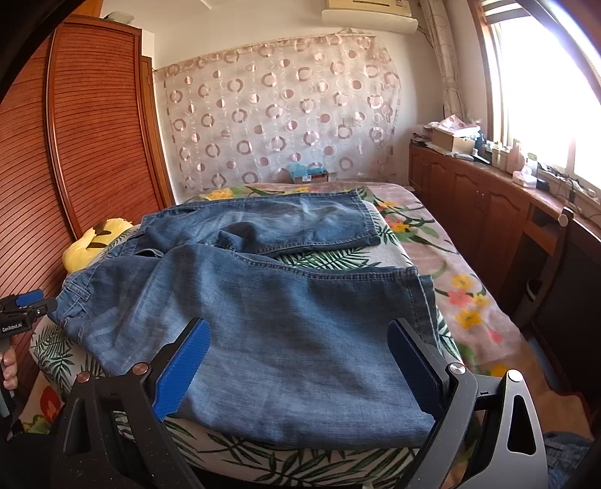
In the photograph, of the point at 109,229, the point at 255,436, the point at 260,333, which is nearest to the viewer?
the point at 255,436

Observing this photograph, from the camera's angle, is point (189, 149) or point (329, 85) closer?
point (329, 85)

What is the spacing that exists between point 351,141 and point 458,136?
0.927 metres

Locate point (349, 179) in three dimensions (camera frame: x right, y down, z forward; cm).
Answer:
(45.1, -67.3, 196.0)

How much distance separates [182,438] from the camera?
106 millimetres

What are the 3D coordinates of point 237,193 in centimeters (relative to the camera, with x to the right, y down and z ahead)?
(-37.0, -38.2, 136.1)

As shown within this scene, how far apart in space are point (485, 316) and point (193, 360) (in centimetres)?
64.2

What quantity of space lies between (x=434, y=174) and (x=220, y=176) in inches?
73.17

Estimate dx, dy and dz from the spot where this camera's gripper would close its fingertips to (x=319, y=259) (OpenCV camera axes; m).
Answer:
(0.024, -0.032, 0.149)

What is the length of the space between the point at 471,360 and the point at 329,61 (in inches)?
84.96

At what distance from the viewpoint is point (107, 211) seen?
2.743 ft

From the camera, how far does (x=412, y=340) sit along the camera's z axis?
0.088 meters

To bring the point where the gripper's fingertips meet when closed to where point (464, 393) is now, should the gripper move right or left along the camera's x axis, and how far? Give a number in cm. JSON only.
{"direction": "right", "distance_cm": 5.3}

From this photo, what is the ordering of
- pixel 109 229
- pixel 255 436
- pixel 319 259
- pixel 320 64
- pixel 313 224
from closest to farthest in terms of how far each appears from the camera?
pixel 255 436, pixel 319 259, pixel 313 224, pixel 109 229, pixel 320 64

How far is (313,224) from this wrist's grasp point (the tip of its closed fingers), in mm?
230

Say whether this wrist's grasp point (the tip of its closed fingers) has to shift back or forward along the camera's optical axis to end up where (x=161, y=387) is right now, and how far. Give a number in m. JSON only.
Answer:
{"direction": "back", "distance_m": 0.068}

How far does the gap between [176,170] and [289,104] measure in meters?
1.259

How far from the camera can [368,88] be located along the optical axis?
1541 mm

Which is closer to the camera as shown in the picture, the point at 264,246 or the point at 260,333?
the point at 260,333

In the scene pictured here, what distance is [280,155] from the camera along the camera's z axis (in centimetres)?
192.8

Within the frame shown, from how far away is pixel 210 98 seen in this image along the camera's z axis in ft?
5.381

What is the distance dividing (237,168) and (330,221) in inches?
74.83

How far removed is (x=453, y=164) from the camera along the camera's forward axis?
1.203 m

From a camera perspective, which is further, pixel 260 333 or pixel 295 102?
pixel 295 102

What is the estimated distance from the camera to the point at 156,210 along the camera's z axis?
4.139 feet

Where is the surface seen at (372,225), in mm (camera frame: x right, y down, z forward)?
(110, -44, 334)

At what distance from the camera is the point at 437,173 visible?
143.9 cm
